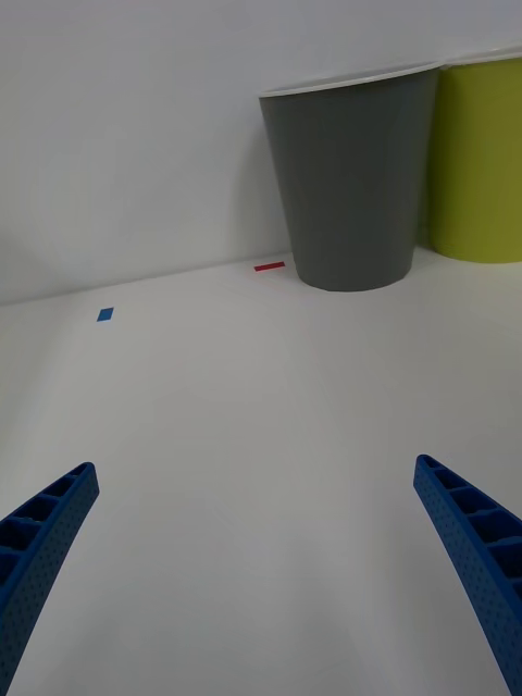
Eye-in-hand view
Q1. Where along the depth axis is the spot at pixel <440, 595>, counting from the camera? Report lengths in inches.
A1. 8.9 in

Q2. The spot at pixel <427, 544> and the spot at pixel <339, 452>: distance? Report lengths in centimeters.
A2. 8.8 cm

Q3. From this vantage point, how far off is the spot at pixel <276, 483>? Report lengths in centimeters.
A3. 30.6 cm

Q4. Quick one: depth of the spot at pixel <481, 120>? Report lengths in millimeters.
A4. 461 mm

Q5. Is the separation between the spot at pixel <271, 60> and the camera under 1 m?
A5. yes

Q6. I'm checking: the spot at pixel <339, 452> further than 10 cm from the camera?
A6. yes

